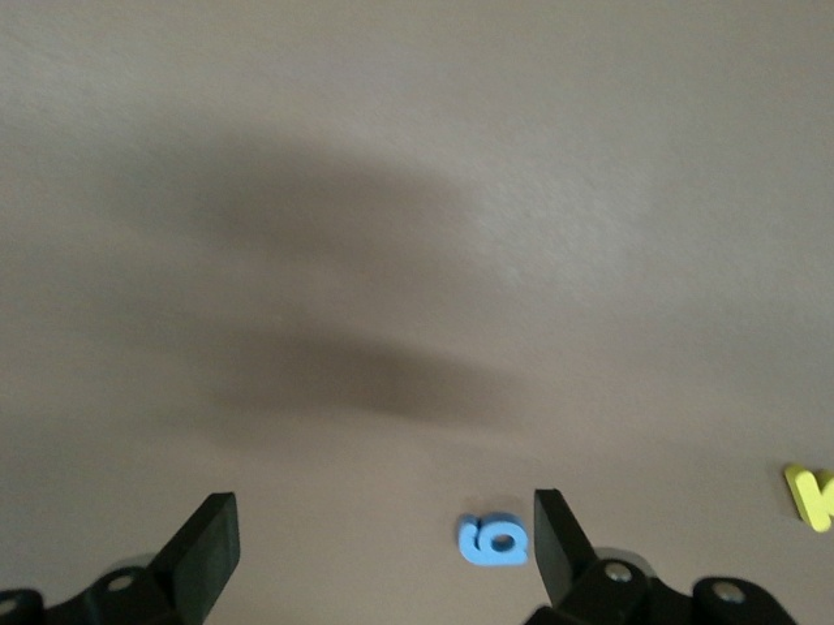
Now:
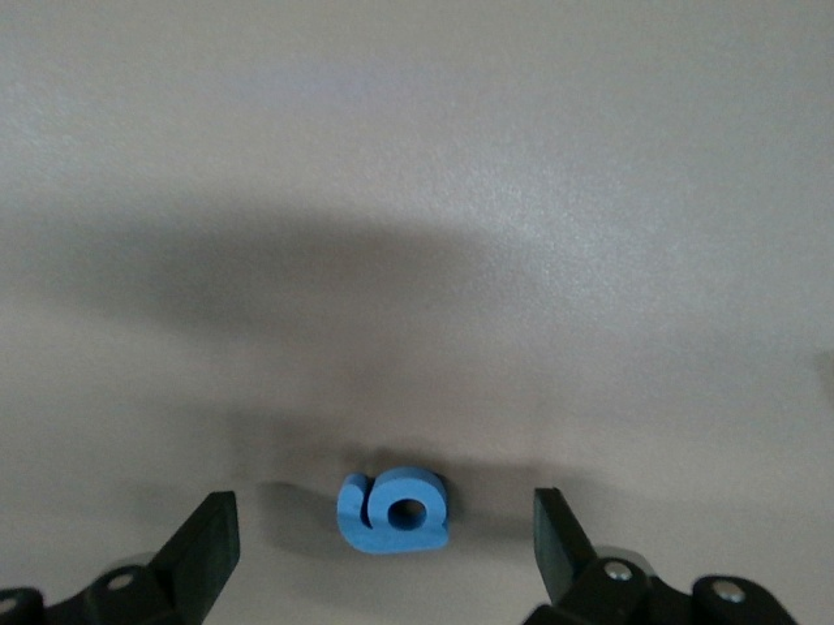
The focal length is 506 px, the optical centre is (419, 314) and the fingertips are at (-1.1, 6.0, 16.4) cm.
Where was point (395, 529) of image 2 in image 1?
[494, 551]
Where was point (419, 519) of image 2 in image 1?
[510, 546]
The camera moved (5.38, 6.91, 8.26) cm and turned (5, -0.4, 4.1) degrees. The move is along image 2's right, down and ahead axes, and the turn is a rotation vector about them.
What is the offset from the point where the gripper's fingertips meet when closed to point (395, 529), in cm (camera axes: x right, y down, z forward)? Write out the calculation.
In image 1: (494, 551)
Lens distortion: small
Corrected for the turn = (494, 551) rotated by (-5, 0.4, -4.1) degrees = (520, 601)
Disparity in x = 520 - 395 = 125 px
Pixels from centre = 520 - 419 = 101 px
Depth = (focal length * move right - pixels from centre * move ahead) / disparity = (506 * 5.38 - 101 * 8.26) / 125 = (2722.28 - 834.26) / 125 = 1888.02 / 125 = 15.1 cm
Right of the camera = (x - centre x) * depth / focal length = (395 - 419) * 15.1 / 506 = -0.7 cm
Down from the camera = (y - centre y) * depth / focal length = (529 - 314) * 15.1 / 506 = 6.4 cm
From the fingertips = (right, down, depth) - fingertips = (-0.7, 6.4, 15.1) - (-1.1, 6.0, 16.4) = (0.4, 0.4, -1.3) cm
Between the fingers? yes
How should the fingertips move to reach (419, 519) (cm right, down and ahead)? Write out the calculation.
In image 1: (510, 546)
Lens distortion: small
Corrected for the turn = (510, 546) rotated by (-5, 0.4, -4.1) degrees = (537, 594)
Disparity in x = 537 - 419 = 118 px
Pixels from centre = 537 - 419 = 118 px
Depth = (focal length * move right - pixels from centre * move ahead) / disparity = (506 * 5.38 - 118 * 8.26) / 118 = (2722.28 - 974.68) / 118 = 1747.6 / 118 = 14.8 cm
Right of the camera = (x - centre x) * depth / focal length = (419 - 419) * 14.8 / 506 = 0.0 cm
Down from the camera = (y - centre y) * depth / focal length = (519 - 314) * 14.8 / 506 = 6.0 cm
From the fingertips = (right, down, depth) - fingertips = (0.0, 6.0, 14.8) - (-1.1, 6.0, 16.4) = (1.1, 0.0, -1.6) cm
Between the fingers? yes
